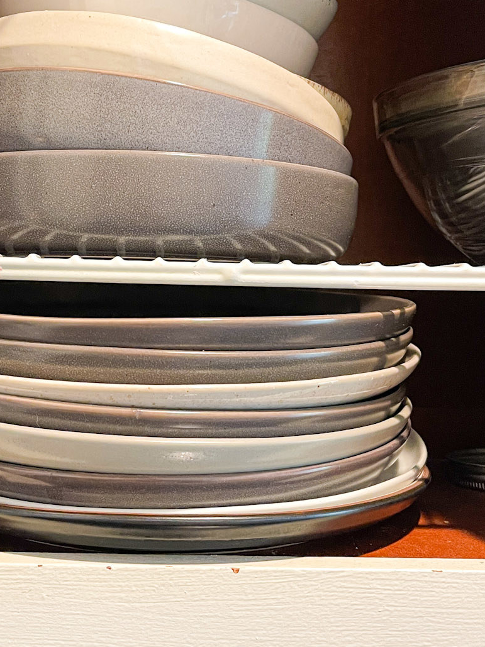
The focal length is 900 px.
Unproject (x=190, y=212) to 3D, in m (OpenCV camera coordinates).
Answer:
(-0.04, -0.08, 0.66)

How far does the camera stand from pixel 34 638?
60 centimetres

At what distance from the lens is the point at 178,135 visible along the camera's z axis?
662 mm

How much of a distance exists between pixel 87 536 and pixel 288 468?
0.15m

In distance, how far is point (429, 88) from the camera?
810 millimetres

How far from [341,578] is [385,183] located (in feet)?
2.04

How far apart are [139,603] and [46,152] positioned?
1.07 feet

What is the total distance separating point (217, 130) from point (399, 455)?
0.99 feet

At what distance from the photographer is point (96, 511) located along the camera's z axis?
62 cm

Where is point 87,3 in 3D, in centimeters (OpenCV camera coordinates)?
(-13, -26, 71)

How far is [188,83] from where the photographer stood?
67 cm

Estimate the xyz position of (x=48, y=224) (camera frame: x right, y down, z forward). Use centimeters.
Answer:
(-15, -7, 66)

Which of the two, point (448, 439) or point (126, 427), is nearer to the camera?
point (126, 427)

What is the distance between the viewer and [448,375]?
113 centimetres

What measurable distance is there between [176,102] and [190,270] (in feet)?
0.45

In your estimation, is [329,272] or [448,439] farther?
[448,439]

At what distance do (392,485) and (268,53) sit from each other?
366 mm

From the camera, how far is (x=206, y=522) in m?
0.62

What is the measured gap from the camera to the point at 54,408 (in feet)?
2.00

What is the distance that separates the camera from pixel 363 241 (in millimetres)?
1124
